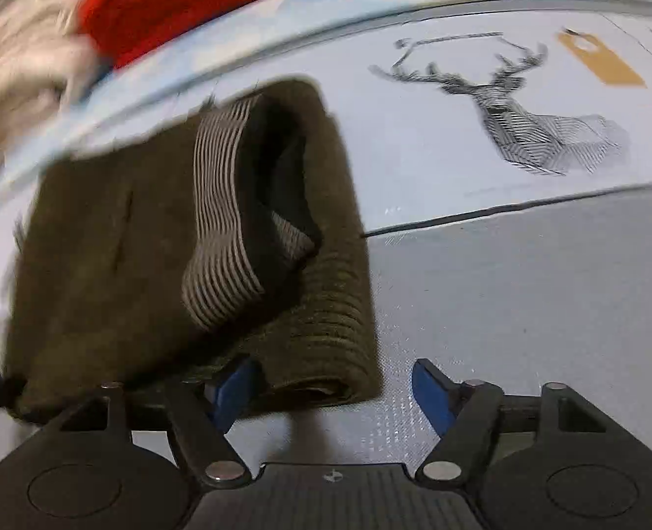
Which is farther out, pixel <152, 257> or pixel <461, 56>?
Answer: pixel <461, 56>
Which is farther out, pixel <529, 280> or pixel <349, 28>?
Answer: pixel <349, 28>
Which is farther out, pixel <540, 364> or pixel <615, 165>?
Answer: pixel <615, 165>
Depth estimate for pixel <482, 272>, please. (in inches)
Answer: 7.6 in
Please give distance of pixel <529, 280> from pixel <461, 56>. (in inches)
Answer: 10.7 in
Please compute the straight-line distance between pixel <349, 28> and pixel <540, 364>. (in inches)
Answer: 18.1 in
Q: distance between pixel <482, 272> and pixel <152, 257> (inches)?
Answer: 7.2 in
